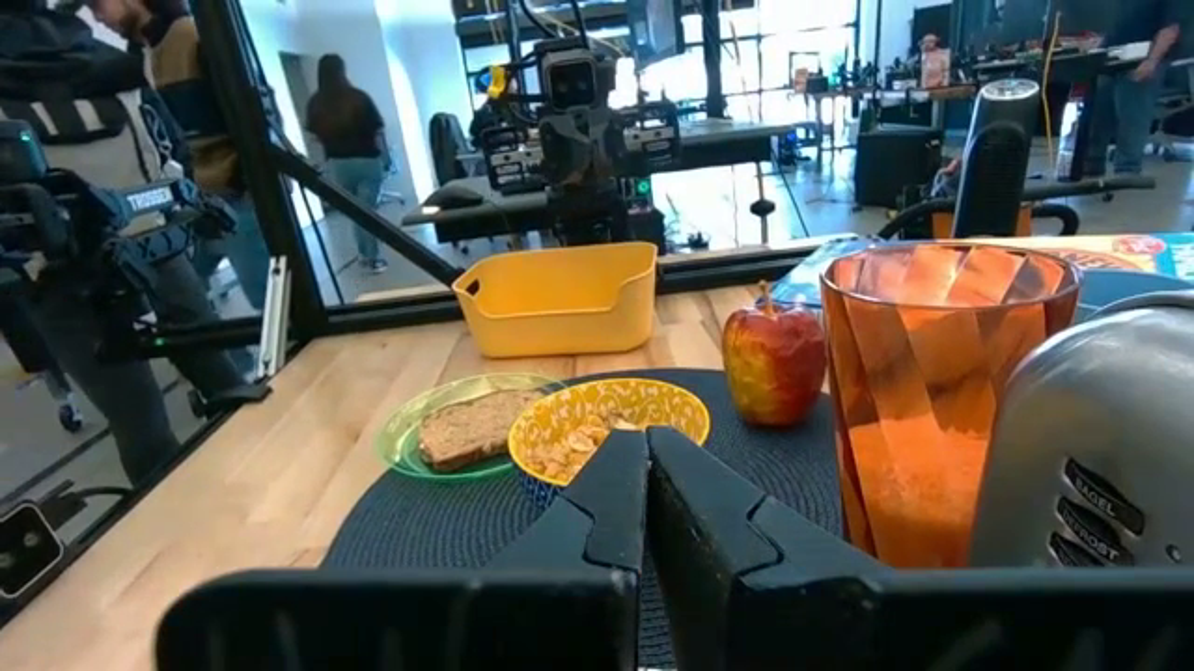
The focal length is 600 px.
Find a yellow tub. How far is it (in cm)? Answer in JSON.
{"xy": [515, 297], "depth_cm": 70.8}
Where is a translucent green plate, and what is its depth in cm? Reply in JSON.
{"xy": [396, 440], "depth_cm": 48.3}
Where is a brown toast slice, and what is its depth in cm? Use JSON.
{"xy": [467, 427], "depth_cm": 46.7}
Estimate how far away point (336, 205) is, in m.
0.69
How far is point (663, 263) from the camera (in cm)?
80.4
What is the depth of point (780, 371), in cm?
40.7
